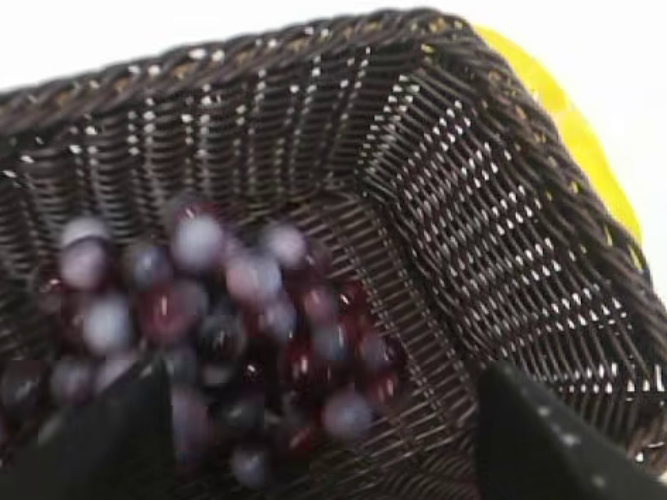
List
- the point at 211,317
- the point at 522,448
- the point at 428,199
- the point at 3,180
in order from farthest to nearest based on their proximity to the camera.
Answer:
1. the point at 428,199
2. the point at 211,317
3. the point at 3,180
4. the point at 522,448

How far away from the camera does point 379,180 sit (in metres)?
0.349

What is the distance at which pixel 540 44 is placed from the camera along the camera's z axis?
1.446ft

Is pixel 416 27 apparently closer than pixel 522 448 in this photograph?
No

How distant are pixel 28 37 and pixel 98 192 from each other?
0.116 m

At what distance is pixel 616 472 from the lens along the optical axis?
0.085 metres

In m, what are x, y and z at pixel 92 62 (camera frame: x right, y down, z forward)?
(-0.119, -0.093, 0.339)

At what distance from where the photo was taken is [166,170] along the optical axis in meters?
0.280

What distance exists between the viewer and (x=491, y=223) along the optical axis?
30.3 centimetres

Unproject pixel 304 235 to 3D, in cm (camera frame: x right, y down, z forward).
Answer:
(-1.4, -0.7, 33.4)

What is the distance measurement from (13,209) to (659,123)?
1.254 ft

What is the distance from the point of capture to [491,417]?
0.113 meters

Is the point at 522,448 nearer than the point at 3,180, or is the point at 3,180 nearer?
the point at 522,448

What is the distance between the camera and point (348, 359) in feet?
0.990

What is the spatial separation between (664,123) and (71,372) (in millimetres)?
381

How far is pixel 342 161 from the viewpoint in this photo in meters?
0.340

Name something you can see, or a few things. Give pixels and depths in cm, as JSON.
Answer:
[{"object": "basket floor", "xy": [508, 263], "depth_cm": 30.2}]

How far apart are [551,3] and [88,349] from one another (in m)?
0.366
